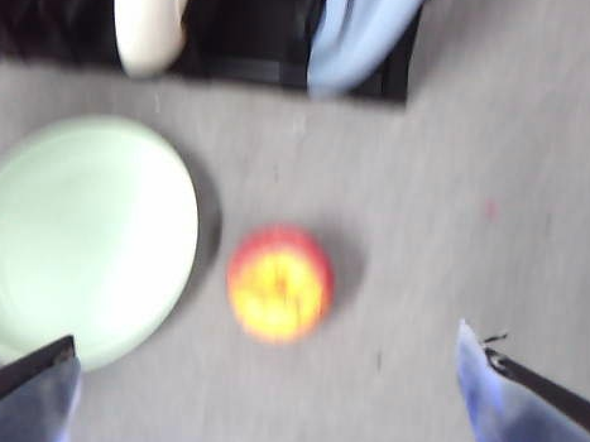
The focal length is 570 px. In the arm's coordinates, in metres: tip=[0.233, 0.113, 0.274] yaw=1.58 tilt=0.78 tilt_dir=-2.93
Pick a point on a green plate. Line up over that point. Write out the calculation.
Green plate: at (76, 240)
Going straight down, the gripper lands at: (348, 433)
Offset right in the picture: about -0.212 m
Offset up in the picture: about 0.149 m
Picture right, in the arm's axes = (cos(yaw), sin(yaw)) = (cos(1.58), sin(1.58)) = (-0.009, 1.000)
Picture up, in the arm's axes = (-sin(yaw), cos(yaw)) = (-1.000, -0.009)
Move = offset right * picture right + offset up * picture up = -0.212 * (-0.009, 1.000) + 0.149 * (-1.000, -0.009) = (-0.147, -0.213) m
Target = tip + move = (0.233, 0.113) + (-0.147, -0.213) = (0.086, -0.100) m
Length of the move = sqrt((-0.147)^2 + (-0.213)^2) = 0.259 m
Lined up to begin with (within 0.02 m)? 0.259 >= 0.02, so no
